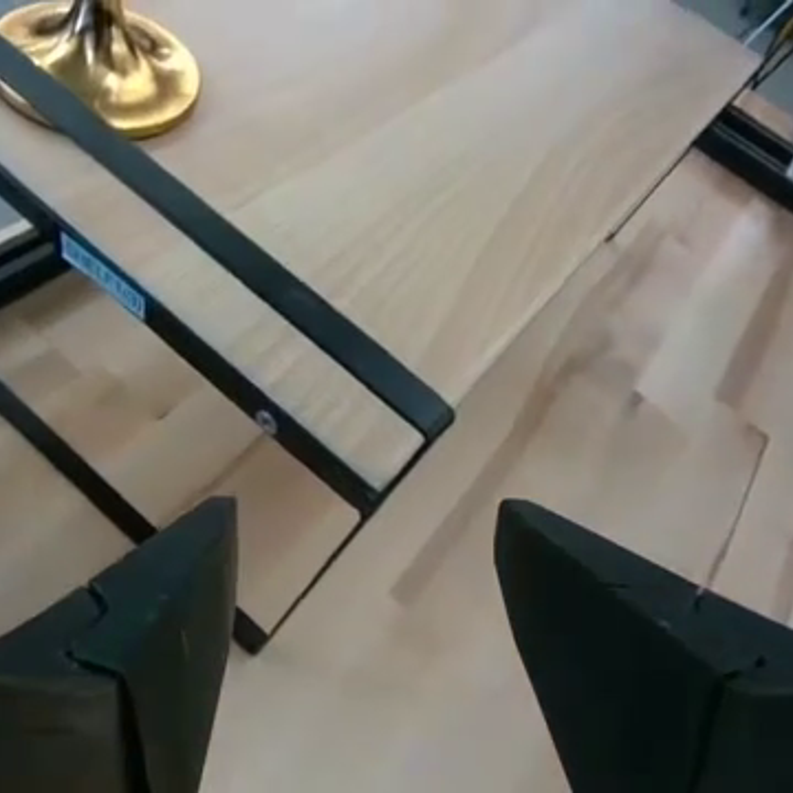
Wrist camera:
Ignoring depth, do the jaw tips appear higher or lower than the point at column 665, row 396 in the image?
Lower
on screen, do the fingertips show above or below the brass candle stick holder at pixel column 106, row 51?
Below
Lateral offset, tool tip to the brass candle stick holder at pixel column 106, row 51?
Left by 0.072 m
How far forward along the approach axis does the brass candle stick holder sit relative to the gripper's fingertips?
0.144 m
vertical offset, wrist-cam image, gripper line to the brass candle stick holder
Up by 0.082 m
